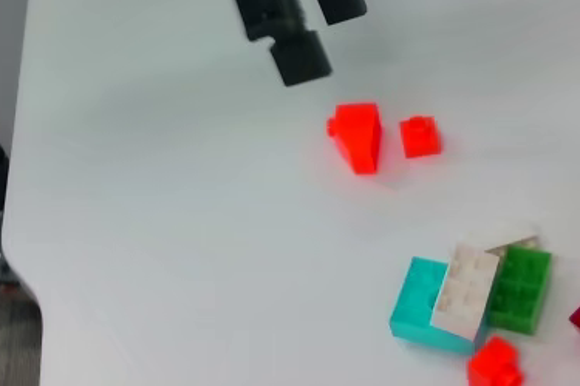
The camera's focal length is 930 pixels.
If you counted objects on each side of the photo's vertical midline, which side's count, right or left, would leave out the teal block at <410, 325>? Left
Which side of the teal block at <410, 325> is the inner side, facing the green block at <520, 283>, in the image, right or left? Right
